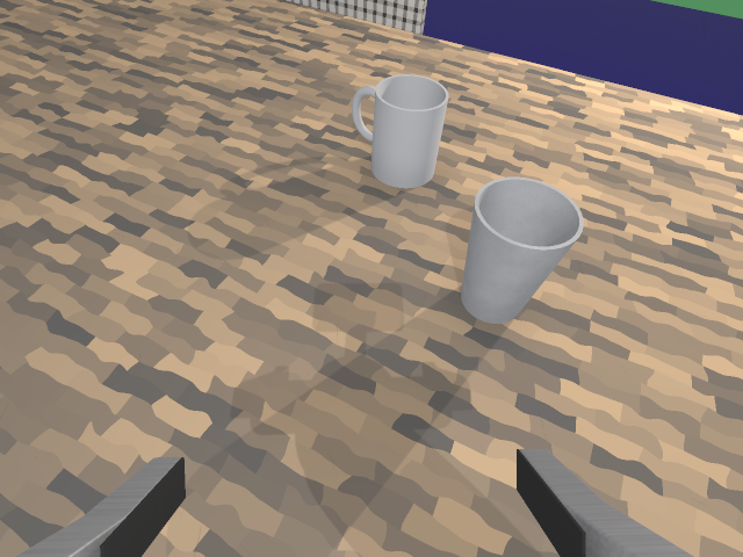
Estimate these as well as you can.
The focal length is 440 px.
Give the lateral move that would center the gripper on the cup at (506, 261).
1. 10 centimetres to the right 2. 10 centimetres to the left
1. 10 centimetres to the right
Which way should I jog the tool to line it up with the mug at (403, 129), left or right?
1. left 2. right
2. right
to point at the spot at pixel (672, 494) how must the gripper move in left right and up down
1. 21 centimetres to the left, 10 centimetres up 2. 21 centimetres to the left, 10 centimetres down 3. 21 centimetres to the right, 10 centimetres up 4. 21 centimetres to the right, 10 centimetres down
4. 21 centimetres to the right, 10 centimetres down
